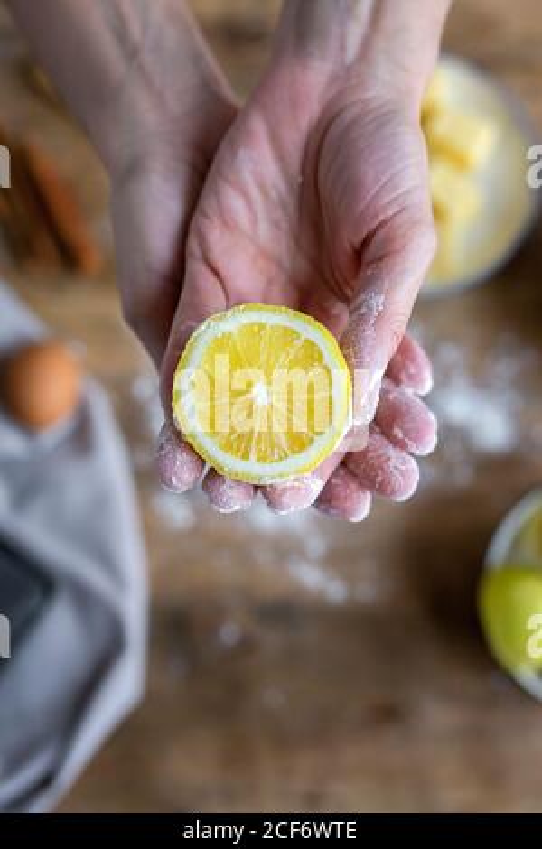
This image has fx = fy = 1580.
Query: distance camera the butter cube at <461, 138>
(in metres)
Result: Roughly 0.697 m from the viewpoint.
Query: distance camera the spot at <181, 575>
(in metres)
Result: Roughly 0.720 m from the viewpoint.
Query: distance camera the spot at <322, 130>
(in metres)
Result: Roughly 0.599 m from the viewpoint.
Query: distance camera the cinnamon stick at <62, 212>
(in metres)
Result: Roughly 0.726 m from the viewpoint.
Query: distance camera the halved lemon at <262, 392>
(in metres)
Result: Roughly 0.534 m from the viewpoint.
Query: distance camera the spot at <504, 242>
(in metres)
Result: Roughly 0.706 m from the viewpoint.
